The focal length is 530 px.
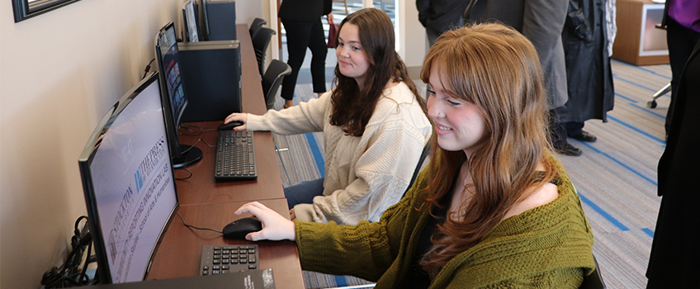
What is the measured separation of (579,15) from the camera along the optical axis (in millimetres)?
3174

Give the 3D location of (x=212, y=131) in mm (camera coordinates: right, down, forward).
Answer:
(-543, -51, 2088)

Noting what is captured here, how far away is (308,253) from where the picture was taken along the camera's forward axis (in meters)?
1.33

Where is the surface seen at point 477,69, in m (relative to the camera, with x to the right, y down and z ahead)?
(0.24, -0.14, 0.99)

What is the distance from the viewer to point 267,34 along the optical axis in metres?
3.78

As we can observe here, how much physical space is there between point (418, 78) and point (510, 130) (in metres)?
4.81

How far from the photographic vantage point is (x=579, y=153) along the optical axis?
3.53m

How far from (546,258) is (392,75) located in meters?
1.02

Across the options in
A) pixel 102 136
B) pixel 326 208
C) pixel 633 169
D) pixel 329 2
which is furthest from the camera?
pixel 329 2

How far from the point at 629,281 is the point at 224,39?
2.94 metres

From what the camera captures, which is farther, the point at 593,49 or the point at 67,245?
the point at 593,49

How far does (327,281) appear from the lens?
230 centimetres

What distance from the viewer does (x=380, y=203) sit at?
67.1 inches

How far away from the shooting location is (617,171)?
3283 millimetres

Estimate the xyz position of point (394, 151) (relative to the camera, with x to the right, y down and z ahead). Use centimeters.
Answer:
(14, 2, 163)

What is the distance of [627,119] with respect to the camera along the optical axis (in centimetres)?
423

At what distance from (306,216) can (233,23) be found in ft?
8.06

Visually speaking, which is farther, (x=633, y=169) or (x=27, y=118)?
(x=633, y=169)

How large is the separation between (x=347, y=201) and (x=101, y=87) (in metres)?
0.80

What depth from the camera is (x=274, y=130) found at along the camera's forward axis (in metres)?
2.10

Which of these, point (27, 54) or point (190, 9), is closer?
point (27, 54)

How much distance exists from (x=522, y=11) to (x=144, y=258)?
2.58 metres

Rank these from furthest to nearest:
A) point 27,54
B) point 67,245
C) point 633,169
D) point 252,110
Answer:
point 633,169, point 252,110, point 67,245, point 27,54
